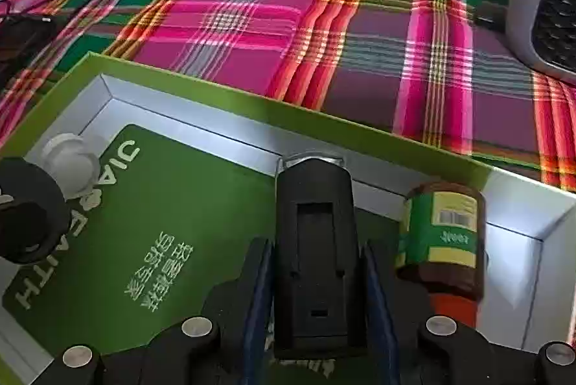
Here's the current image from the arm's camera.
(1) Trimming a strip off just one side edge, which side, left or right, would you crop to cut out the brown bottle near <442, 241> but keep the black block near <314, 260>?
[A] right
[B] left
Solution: A
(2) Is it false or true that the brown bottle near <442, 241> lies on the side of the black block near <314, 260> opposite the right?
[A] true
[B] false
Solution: B
